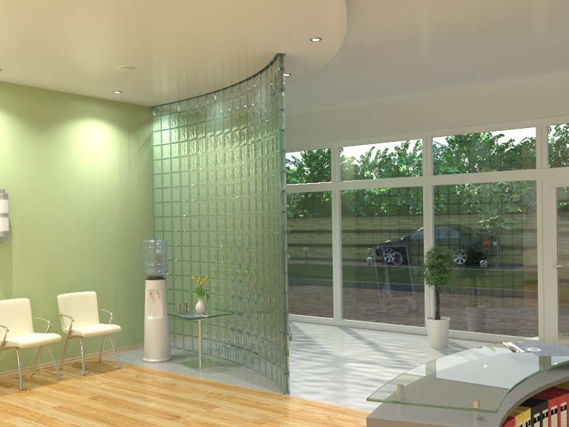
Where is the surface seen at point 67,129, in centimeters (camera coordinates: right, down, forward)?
(-269, -105, 779)

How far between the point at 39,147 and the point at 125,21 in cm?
300

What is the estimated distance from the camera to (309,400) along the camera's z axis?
5.80 meters

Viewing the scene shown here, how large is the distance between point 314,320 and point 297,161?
2697mm

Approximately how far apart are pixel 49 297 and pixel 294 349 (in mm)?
3144

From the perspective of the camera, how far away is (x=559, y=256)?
25.6ft

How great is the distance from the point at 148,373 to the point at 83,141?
305 centimetres

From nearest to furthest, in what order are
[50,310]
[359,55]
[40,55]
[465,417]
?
1. [465,417]
2. [40,55]
3. [359,55]
4. [50,310]

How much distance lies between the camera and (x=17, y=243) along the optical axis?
725cm

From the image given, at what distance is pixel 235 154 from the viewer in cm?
745

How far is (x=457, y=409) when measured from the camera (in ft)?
5.93

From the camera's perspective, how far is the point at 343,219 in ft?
32.6

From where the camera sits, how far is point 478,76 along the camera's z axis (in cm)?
777

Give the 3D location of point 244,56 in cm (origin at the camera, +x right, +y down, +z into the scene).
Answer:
(-40, -156, 619)

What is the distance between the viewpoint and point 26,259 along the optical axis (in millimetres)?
7325

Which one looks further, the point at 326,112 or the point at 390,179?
the point at 326,112

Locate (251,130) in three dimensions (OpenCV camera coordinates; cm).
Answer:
(-38, -95, 710)

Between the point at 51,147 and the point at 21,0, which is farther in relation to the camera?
the point at 51,147

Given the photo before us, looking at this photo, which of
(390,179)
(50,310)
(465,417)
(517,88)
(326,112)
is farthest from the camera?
(326,112)

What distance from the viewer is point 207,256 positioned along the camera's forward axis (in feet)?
26.1

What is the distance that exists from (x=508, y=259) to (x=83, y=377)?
5582 mm

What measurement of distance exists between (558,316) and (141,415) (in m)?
5.35

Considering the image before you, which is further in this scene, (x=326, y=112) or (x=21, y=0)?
(x=326, y=112)
